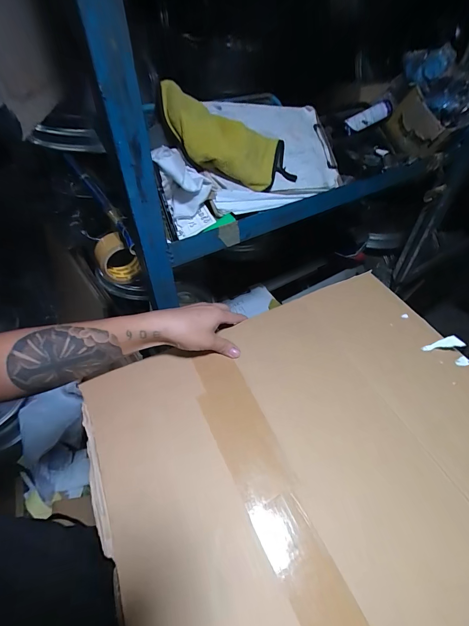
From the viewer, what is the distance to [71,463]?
1.417 metres

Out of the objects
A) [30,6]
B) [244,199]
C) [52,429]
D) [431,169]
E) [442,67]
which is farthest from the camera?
[52,429]

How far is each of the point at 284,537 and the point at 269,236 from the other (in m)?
1.248

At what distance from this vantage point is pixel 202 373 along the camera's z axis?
45.3 centimetres

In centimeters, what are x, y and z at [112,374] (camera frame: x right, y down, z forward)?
(-18.3, 9.2, 45.2)

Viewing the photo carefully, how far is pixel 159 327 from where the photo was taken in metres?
0.405

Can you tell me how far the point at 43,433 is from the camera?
1.416 metres

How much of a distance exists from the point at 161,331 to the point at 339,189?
0.530 m

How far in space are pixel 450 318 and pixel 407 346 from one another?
6.972ft

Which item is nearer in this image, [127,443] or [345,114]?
[127,443]

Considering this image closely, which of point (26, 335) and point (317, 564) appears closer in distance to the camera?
point (317, 564)

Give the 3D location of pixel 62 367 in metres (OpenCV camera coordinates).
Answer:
(-0.220, 0.070, 0.386)

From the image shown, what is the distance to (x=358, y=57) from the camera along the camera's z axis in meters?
1.156

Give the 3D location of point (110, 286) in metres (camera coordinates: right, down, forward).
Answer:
(-0.518, -0.110, 1.263)

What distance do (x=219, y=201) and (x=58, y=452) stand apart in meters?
1.432

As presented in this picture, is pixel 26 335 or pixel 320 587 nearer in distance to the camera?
pixel 320 587

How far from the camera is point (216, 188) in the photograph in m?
0.573

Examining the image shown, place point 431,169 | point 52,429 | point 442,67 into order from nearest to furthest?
1. point 442,67
2. point 431,169
3. point 52,429

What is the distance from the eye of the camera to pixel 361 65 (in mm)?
1204

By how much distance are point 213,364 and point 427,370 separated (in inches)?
12.65

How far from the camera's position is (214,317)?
0.451 metres

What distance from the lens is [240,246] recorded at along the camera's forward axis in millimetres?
1422

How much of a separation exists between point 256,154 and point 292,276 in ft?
2.562
